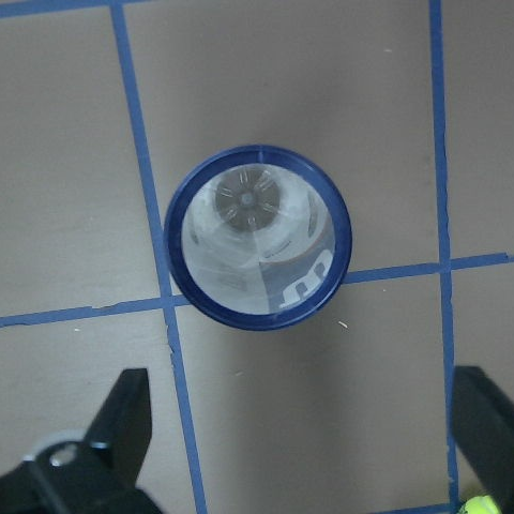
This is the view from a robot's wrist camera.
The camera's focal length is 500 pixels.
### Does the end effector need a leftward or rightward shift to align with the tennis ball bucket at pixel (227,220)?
Left for the tennis ball bucket at pixel (227,220).

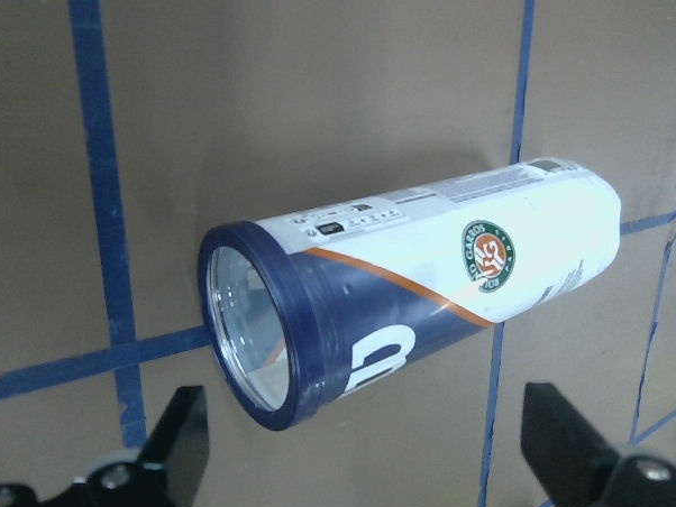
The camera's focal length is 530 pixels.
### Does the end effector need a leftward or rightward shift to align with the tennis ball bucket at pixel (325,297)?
Left for the tennis ball bucket at pixel (325,297).

